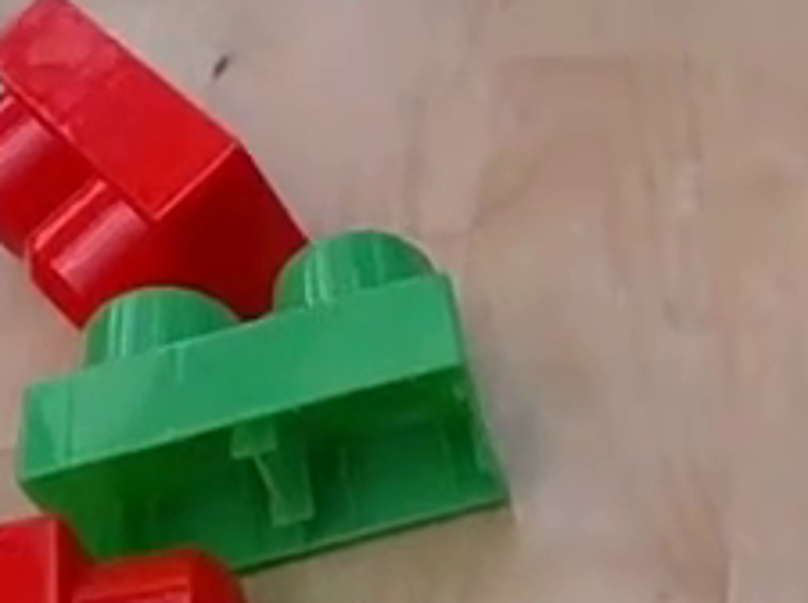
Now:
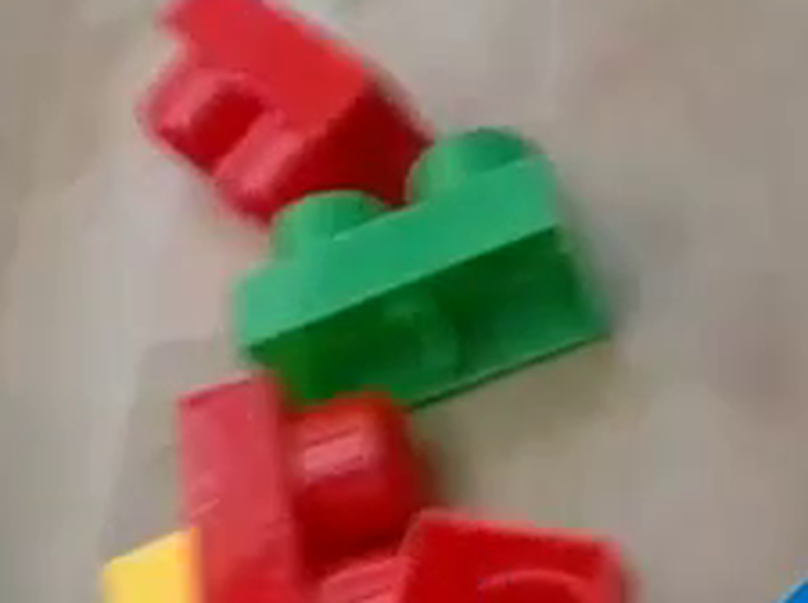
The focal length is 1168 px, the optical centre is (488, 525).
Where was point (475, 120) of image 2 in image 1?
[361, 221]
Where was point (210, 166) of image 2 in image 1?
[20, 239]
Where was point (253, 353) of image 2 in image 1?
[37, 485]
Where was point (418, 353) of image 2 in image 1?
[263, 504]
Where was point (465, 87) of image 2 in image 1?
[348, 181]
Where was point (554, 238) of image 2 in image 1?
[452, 379]
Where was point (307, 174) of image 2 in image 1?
[140, 263]
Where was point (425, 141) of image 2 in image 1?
[297, 240]
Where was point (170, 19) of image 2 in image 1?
out of view
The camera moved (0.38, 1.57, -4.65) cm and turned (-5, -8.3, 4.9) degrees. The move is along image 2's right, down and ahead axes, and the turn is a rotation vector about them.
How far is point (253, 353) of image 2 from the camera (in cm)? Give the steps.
Same point in image 1: (37, 485)
Lens distortion: small
With the camera's turn undone = (37, 485) rotated by (5, 8.3, -4.9) degrees = (214, 417)
Disparity in y = 417 - 353 = 64 px
Pixels from centre = 417 - 525 = -108 px
Depth = (focal length * move down - pixels from centre * move ahead) / disparity = (1168 * 1.57 - (-108) * (-4.65)) / 64 = (1833.76 - 502.2) / 64 = 1331.56 / 64 = 20.8 cm
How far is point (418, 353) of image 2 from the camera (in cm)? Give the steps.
Same point in image 1: (263, 504)
Lens distortion: small
With the camera's turn undone = (263, 504) rotated by (5, 8.3, -4.9) degrees = (429, 415)
Disparity in y = 415 - 353 = 62 px
Pixels from centre = 415 - 525 = -110 px
Depth = (focal length * move down - pixels from centre * move ahead) / disparity = (1168 * 1.57 - (-110) * (-4.65)) / 62 = (1833.76 - 511.5) / 62 = 1322.26 / 62 = 21.3 cm
